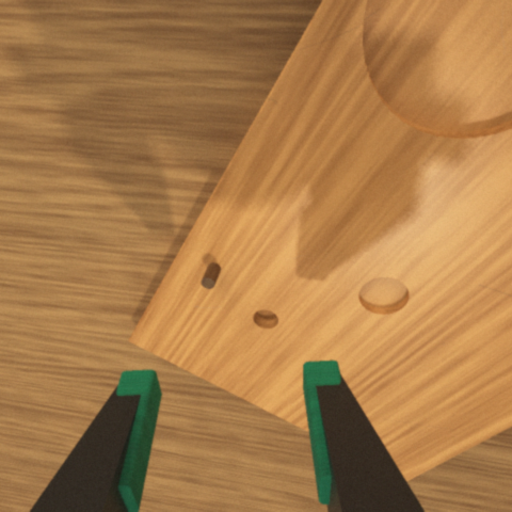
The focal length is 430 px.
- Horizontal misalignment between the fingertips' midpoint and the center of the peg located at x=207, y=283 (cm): 1.7 centimeters
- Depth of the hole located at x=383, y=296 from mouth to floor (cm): 0.3 centimeters
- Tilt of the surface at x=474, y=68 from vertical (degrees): 90 deg
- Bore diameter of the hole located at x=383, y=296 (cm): 1.6 centimeters
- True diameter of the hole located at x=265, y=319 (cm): 0.9 centimeters
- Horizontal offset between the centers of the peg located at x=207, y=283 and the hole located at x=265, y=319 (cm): 2.8 centimeters
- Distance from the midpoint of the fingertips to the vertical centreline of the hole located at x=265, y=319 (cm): 1.2 centimeters
